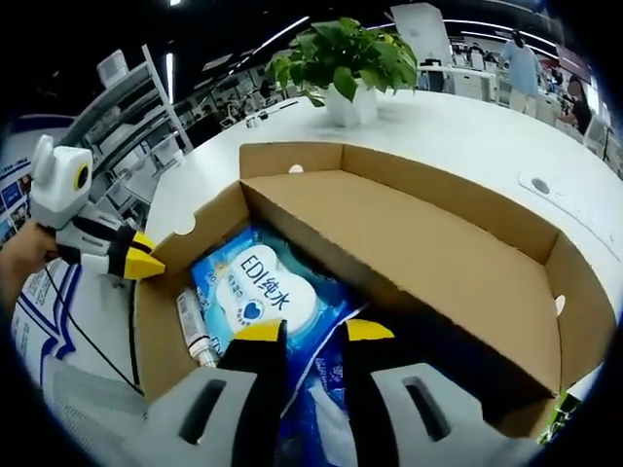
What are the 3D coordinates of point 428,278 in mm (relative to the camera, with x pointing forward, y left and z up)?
(82, -53, -22)

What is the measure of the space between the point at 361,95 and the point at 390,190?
1.112 feet

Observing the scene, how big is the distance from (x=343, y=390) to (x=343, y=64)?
49.8 cm

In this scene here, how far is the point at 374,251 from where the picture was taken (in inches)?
3.93

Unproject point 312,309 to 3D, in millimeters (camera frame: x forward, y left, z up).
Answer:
(134, 0, -55)

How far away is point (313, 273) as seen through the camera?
0.499 ft

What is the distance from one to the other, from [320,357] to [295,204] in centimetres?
10.3

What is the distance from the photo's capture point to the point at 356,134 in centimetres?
43.0

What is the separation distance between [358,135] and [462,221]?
0.33 metres

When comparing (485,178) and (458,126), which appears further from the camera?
(458,126)

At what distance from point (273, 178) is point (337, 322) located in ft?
0.53

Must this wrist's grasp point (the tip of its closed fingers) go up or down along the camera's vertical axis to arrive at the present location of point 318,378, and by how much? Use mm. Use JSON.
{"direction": "down", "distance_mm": 23}

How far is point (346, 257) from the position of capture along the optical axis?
0.10 meters

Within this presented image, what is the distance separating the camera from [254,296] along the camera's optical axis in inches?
6.12

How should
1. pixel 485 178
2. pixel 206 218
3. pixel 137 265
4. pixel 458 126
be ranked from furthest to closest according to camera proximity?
pixel 458 126
pixel 485 178
pixel 206 218
pixel 137 265

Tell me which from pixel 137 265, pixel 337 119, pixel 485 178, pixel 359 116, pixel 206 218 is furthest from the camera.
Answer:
pixel 337 119

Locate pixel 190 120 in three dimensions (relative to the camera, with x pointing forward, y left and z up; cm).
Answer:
(449.0, 349.8, 314.8)

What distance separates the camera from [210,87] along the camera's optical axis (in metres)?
4.38

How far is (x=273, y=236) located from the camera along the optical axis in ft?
0.66

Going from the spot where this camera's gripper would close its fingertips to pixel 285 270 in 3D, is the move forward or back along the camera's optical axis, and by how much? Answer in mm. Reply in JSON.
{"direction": "forward", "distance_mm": 41}

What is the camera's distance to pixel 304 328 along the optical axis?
4.98 inches

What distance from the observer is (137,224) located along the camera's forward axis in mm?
1323

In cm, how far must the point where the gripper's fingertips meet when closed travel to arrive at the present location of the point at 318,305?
1.1

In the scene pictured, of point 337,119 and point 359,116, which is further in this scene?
point 337,119

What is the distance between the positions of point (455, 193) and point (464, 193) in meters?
0.01

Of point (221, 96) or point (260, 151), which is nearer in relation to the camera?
point (260, 151)

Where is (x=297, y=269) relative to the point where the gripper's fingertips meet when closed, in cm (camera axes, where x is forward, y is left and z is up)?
(3.6, 2.4, 2.4)
